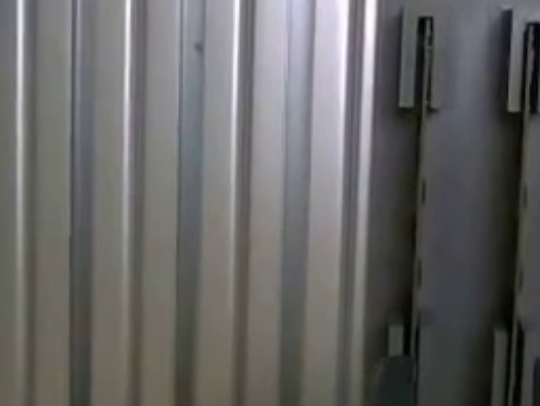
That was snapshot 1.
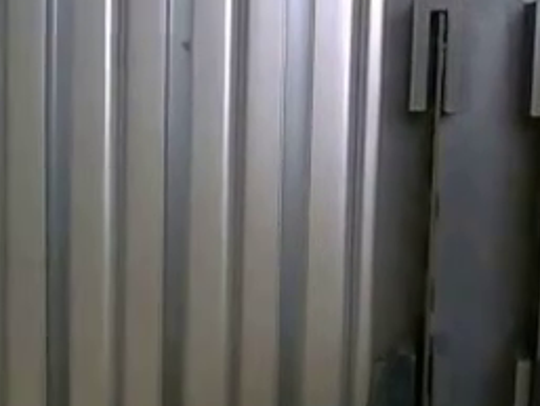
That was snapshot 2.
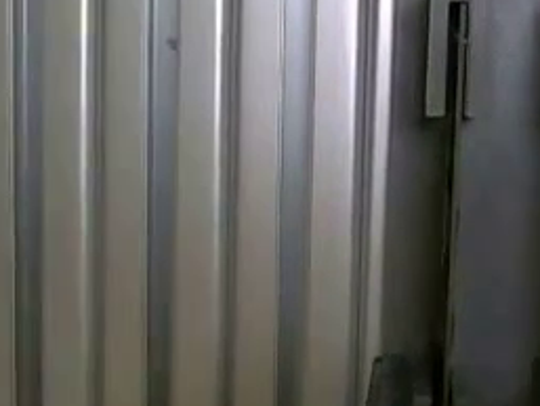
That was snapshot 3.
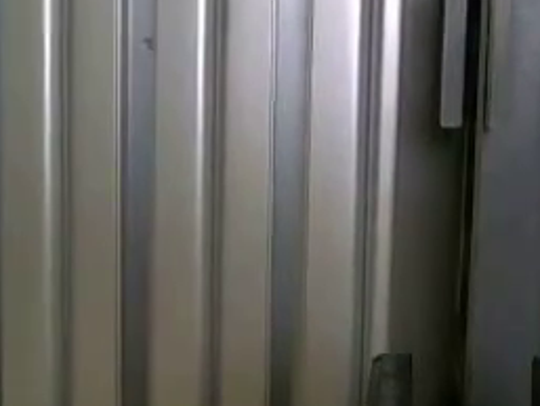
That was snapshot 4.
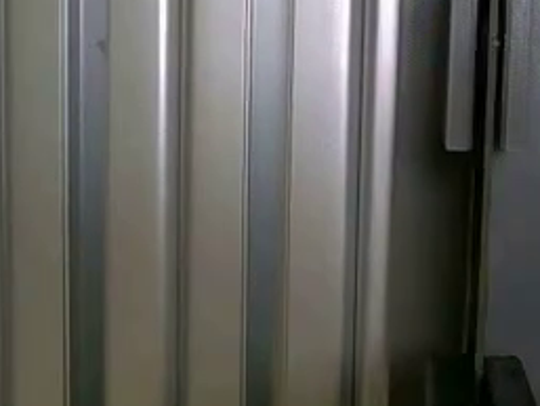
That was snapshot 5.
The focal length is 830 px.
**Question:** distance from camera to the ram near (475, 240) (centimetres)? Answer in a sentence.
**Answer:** The picture puts the ram near (475, 240) at a depth of 17.1 centimeters.

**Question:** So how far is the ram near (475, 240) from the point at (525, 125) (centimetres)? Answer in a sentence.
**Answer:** The distance from the ram near (475, 240) to the point at (525, 125) is 2.6 centimeters.

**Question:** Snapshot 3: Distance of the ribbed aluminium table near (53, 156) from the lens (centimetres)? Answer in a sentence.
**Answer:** From where the picture was taken, the ribbed aluminium table near (53, 156) is about 25.9 centimeters away.

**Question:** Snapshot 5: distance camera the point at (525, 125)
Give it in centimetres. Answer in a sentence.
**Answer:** The distance between the camera and the point at (525, 125) comes out to 16.5 centimeters.

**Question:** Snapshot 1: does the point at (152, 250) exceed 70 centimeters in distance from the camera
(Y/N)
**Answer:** N

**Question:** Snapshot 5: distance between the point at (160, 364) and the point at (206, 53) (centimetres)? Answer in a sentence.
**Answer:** The direct distance between the point at (160, 364) and the point at (206, 53) works out to 7.0 centimeters.

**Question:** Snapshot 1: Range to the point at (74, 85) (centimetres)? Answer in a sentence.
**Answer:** In camera coordinates, the point at (74, 85) has a depth of 31.9 centimeters.

